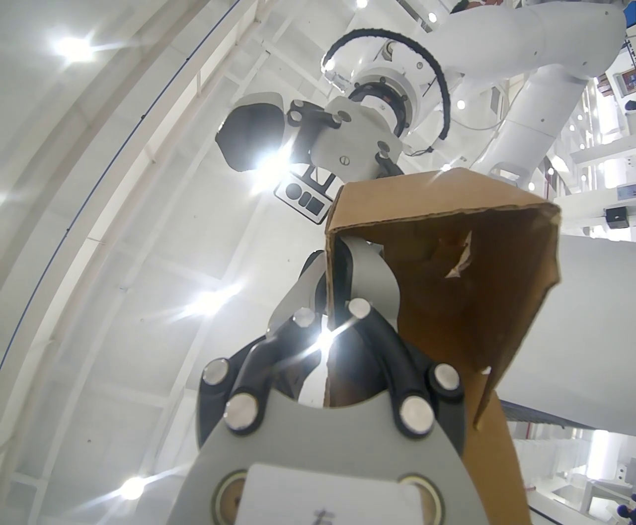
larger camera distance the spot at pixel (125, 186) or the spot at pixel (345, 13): the spot at pixel (345, 13)
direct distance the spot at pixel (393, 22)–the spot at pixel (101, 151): 5.72 metres
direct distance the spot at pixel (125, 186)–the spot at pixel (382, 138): 4.69 metres
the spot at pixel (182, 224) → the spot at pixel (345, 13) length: 4.96 metres
